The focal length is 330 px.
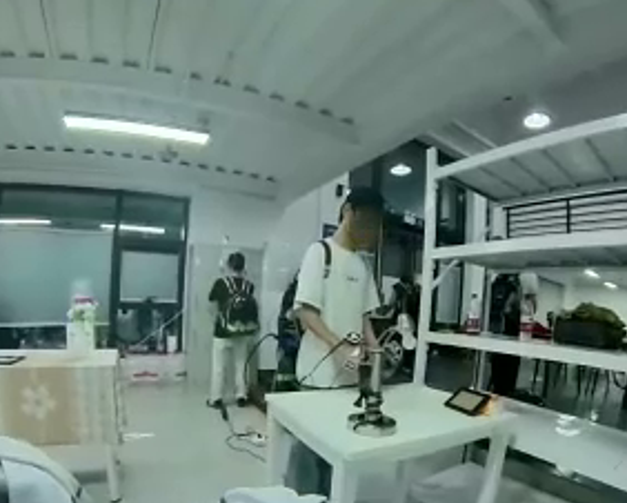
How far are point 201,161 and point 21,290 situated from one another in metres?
2.77

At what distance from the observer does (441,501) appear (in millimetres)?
1272

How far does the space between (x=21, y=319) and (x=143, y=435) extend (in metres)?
2.62

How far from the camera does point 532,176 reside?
1.57 m

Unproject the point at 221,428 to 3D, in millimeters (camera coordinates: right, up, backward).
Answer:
(-794, -1476, -2509)

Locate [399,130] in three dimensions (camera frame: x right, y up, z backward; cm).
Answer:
(69.1, 100.6, -277.0)

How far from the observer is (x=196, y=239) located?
4.36 m

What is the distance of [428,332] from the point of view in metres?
1.58

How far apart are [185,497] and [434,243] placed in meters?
1.92

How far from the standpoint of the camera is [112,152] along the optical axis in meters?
3.74

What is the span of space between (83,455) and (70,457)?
0.10 meters

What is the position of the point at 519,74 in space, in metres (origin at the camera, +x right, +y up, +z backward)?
(1.222, 1.126, -1.863)

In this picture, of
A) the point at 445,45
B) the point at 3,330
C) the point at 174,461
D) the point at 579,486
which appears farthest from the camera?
the point at 3,330

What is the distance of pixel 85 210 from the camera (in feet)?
12.82

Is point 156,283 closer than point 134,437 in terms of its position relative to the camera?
No

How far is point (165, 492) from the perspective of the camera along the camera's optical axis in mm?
1453

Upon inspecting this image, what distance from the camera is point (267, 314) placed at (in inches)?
169.20

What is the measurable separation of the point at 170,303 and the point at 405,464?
3.68 metres

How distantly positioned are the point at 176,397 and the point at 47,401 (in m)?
2.21

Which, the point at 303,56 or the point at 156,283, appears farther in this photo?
the point at 156,283

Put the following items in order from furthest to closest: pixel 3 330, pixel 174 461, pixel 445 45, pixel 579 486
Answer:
1. pixel 3 330
2. pixel 445 45
3. pixel 174 461
4. pixel 579 486

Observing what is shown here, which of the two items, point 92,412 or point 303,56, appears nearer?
point 92,412

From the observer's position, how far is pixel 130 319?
3.91 meters
